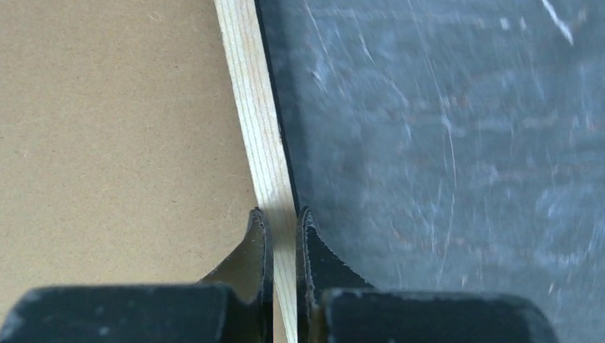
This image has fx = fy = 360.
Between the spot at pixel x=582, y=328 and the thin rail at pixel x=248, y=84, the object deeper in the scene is the spot at pixel x=582, y=328.
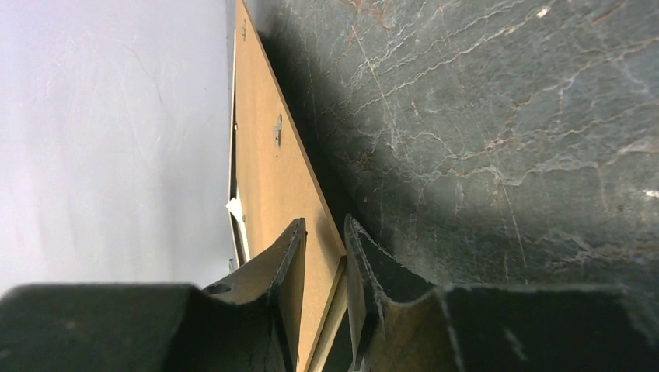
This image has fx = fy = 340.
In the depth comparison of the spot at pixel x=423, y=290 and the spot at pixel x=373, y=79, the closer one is the spot at pixel x=423, y=290.
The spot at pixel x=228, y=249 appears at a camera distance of 34 inches.
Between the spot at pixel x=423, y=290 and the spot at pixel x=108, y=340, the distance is 2 inches.
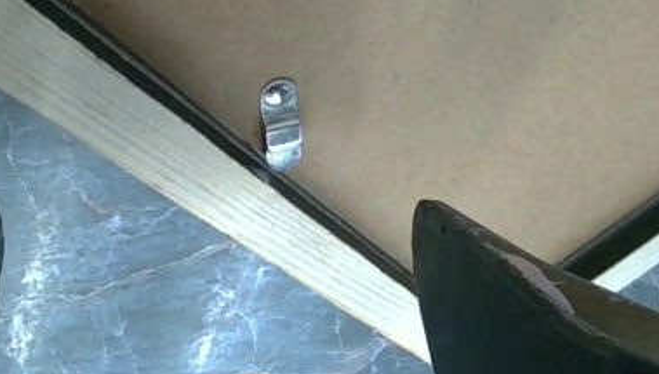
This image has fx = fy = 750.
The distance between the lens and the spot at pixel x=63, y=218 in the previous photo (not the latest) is 29 inches.
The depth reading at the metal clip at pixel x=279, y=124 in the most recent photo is 6 inches.
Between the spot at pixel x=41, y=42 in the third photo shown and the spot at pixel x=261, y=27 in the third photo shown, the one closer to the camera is the spot at pixel x=41, y=42 in the third photo shown.
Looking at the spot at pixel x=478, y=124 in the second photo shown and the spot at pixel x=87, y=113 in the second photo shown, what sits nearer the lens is the spot at pixel x=478, y=124 in the second photo shown.
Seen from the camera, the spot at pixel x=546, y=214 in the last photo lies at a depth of 9 inches.
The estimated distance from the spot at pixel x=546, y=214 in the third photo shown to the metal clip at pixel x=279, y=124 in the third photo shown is 4 inches.
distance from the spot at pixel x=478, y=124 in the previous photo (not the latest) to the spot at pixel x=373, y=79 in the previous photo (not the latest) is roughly 3 inches
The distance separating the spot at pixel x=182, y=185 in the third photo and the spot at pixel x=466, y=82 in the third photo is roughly 3 inches.
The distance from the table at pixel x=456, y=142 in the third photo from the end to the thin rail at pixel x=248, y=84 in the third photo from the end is 4 inches.
